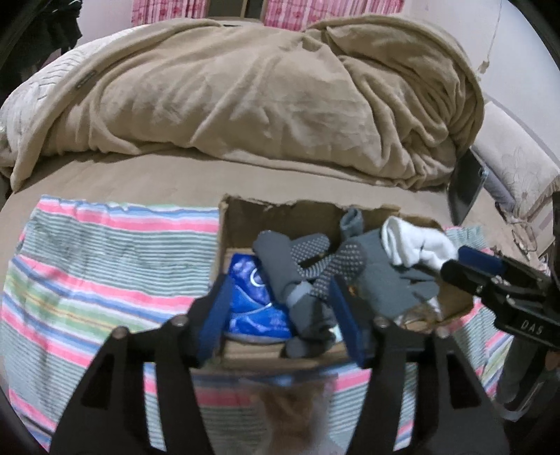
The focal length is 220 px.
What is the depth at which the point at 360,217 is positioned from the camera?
184 mm

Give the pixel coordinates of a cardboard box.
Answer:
[224, 245]

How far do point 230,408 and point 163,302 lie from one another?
11.5 centimetres

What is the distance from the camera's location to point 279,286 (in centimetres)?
15.4

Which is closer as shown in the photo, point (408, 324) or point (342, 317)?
point (342, 317)

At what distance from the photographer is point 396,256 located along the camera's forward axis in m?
0.18

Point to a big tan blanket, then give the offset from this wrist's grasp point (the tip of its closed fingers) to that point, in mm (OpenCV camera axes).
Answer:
(244, 98), offset (-50, -225, 144)

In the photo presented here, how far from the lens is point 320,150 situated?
1.138ft

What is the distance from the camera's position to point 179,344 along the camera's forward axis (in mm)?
64

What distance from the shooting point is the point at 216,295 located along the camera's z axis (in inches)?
3.90

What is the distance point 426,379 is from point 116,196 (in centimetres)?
37.0

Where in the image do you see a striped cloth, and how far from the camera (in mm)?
(104,265), 175 mm

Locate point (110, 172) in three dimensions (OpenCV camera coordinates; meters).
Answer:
(-0.284, -0.092, 0.272)

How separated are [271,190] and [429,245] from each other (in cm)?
23.3

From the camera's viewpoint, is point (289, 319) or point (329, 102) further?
point (329, 102)

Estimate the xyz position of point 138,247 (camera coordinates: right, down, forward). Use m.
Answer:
(-0.149, 0.023, 0.193)

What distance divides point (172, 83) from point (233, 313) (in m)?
0.33

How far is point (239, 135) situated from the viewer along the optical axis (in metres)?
0.31

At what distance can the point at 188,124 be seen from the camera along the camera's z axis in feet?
0.93

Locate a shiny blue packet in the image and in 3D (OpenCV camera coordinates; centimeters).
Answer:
(244, 300), at (-2.7, 5.9, 16.2)

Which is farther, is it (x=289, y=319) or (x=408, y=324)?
(x=408, y=324)
